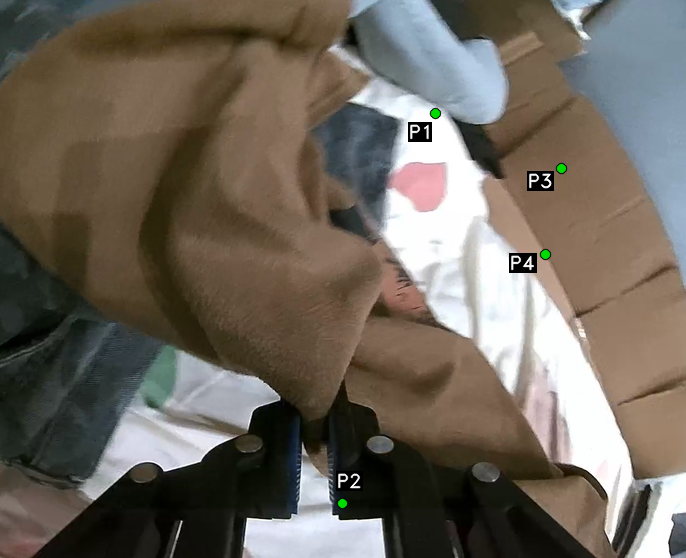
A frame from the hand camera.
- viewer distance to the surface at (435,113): 0.365 m
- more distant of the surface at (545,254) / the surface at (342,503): the surface at (545,254)
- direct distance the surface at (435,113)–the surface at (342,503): 0.405 m
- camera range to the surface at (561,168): 0.442 m
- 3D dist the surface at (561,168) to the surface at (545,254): 0.156 m
